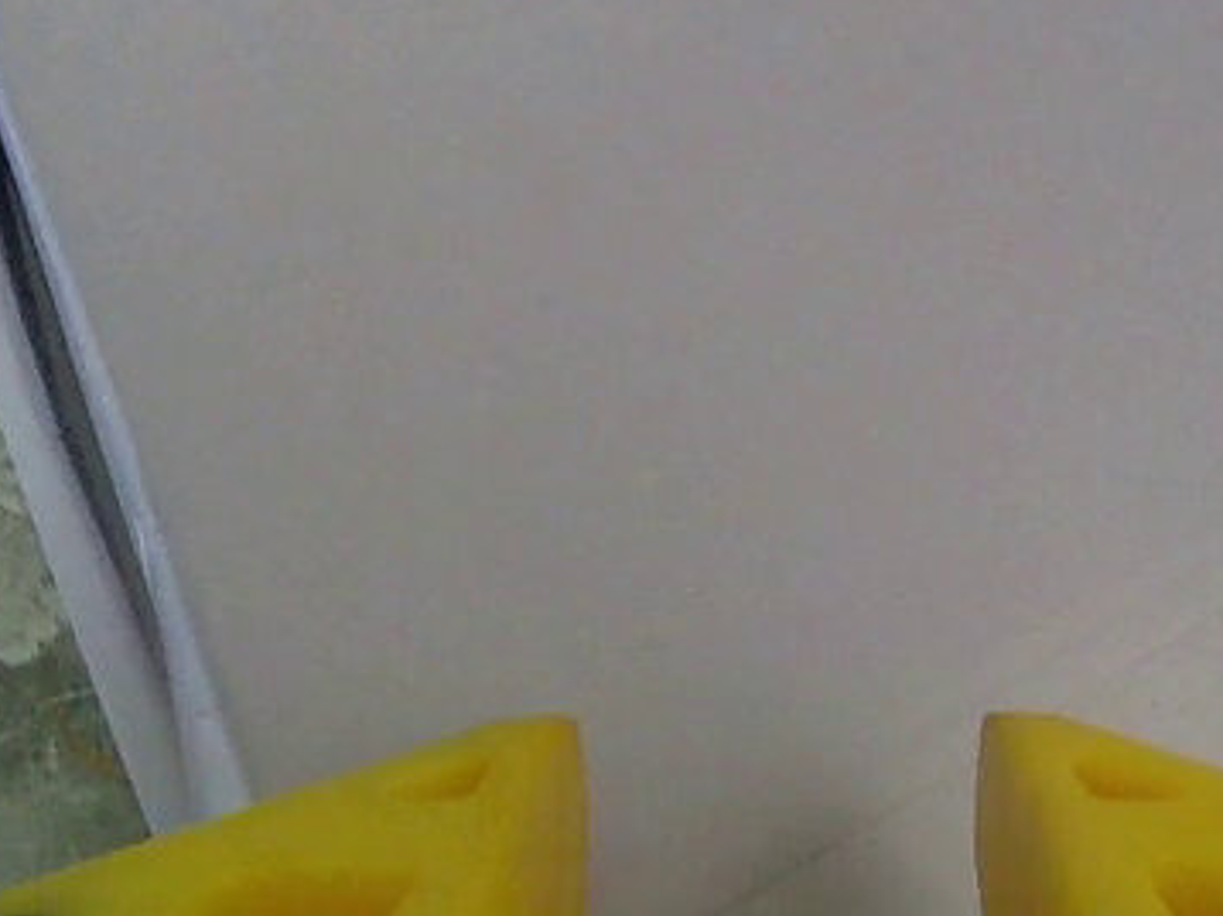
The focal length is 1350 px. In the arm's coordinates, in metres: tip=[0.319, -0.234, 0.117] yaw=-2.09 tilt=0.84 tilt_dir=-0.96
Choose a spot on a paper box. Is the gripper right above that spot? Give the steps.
Paper box: at (760, 210)
Where the gripper would land: (672, 778)
Offset right in the picture ~ 0.014 m
Offset up in the picture ~ 0.058 m
Picture right, in the arm's axes = (cos(yaw), sin(yaw)) = (cos(-2.09), sin(-2.09)) = (-0.496, -0.868)
Picture up, in the arm's axes = (-sin(yaw), cos(yaw)) = (0.868, -0.496)
Move = offset right * picture right + offset up * picture up = 0.014 * (-0.496, -0.868) + 0.058 * (0.868, -0.496) = (0.043, -0.041) m
Target = tip + move = (0.319, -0.234) + (0.043, -0.041) = (0.362, -0.275) m
Length of the move = sqrt(0.043**2 + (-0.041)**2) = 0.059 m
Lined up (within 0.02 m)? 0.059 >= 0.02, so no
